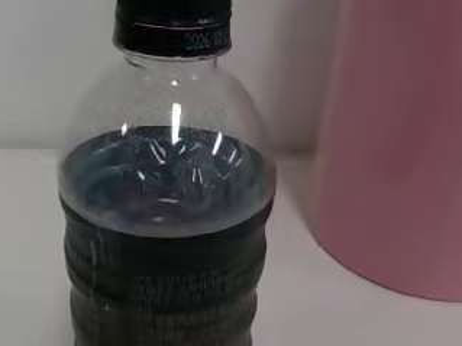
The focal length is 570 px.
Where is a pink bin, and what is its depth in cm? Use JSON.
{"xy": [436, 144], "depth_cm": 27.1}
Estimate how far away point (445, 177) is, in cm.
27.7
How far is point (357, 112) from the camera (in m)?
0.298
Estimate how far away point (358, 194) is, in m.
0.315
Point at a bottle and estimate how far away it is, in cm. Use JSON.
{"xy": [167, 191], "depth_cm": 15.3}
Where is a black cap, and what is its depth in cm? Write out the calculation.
Pixel: (164, 2)
Opposite edges: (117, 0), (230, 3)
Span in the image = √((230 − 117)² + (3 − 0)²) = 113 px
Physical span ≈ 2.9 cm
Distance = focal length × physical span / span in the image = 570 × 2.9 / 113 = 14.6 cm
